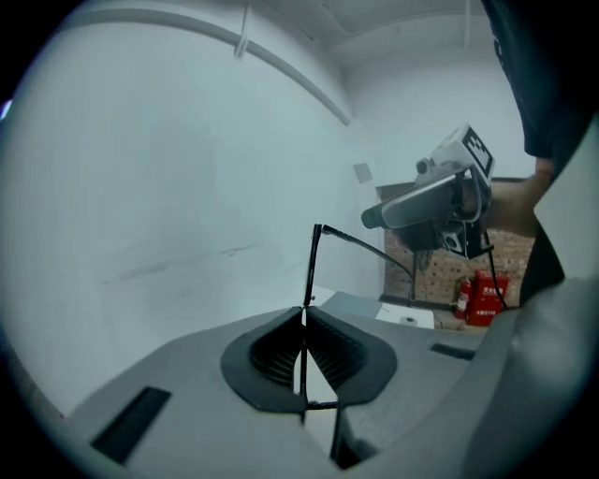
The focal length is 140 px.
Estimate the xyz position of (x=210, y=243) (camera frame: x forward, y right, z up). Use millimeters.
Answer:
(415, -294, -20)

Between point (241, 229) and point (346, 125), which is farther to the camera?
point (346, 125)

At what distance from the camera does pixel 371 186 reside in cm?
137.7

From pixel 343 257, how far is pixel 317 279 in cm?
36.2

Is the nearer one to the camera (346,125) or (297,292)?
(297,292)

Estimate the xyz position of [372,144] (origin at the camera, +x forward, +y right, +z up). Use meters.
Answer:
(1.278, 0.781, 1.017)

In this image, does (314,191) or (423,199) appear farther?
(314,191)

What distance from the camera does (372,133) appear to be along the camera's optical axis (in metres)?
1.242

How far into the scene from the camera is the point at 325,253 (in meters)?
0.903

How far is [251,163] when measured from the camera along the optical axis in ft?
1.686

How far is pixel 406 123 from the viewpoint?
1.014 m

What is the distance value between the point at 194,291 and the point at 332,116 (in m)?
1.589

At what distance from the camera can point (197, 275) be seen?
0.382 metres

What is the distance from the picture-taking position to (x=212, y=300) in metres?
0.416

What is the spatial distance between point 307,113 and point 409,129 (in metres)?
1.125

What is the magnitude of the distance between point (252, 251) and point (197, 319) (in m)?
0.315

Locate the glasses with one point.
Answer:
[311, 268]

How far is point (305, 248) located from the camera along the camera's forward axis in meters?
0.764
